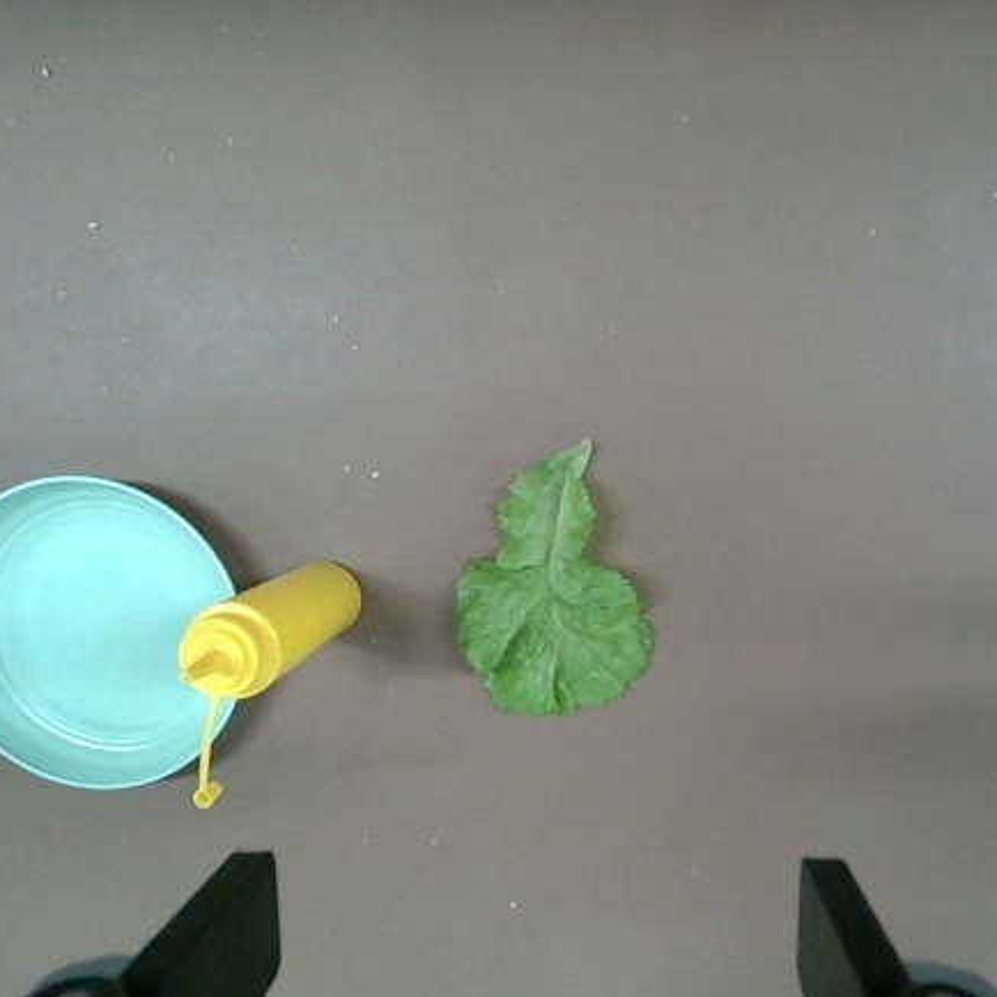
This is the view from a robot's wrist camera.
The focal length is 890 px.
How far sideways must you move the gripper to be aligned with the yellow squeeze bottle at pixel <244, 642>?
Answer:
Something like 153 millimetres left.
hand lined up w/ the leaf at pixel <557, 632> to within 50 millimetres? True or false?
Answer:
true
Does the TCP fall short of the yellow squeeze bottle at pixel <244, 642> after 530 millimetres along its heading? True or false?
Answer:
false
how far till the fingertips are even with the leaf at pixel <557, 632>
Answer:
Close to 382 millimetres.
